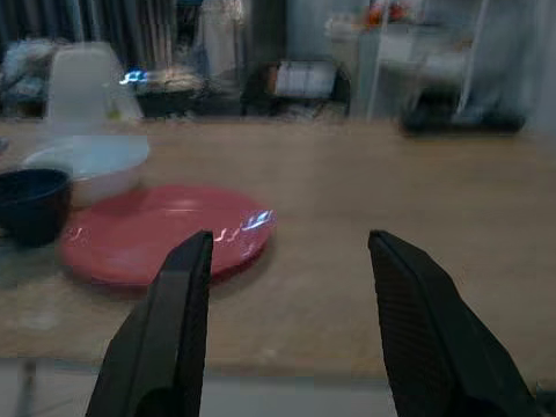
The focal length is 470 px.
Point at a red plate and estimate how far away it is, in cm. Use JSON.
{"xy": [127, 219], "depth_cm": 49.4}
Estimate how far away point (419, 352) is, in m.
0.076
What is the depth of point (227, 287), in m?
0.380
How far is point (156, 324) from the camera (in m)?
0.074
